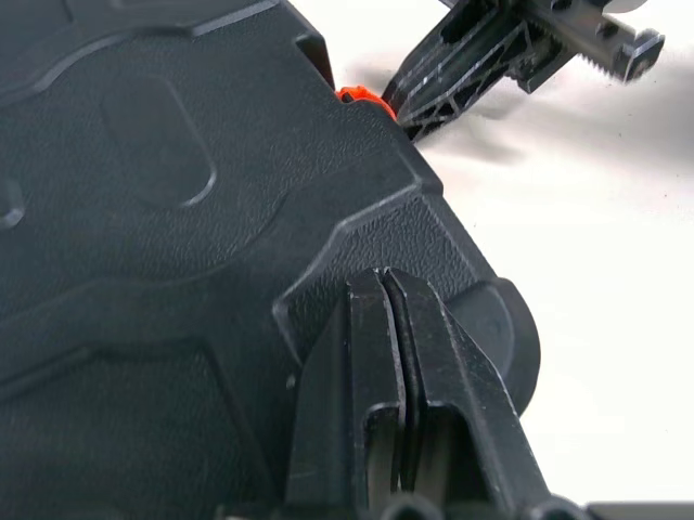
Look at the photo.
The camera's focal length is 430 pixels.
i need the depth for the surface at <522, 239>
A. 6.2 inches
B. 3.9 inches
A.
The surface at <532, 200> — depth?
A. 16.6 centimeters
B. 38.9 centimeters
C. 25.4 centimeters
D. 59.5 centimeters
A.
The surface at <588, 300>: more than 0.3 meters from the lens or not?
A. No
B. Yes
A.
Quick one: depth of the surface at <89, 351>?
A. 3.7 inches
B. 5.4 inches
A.
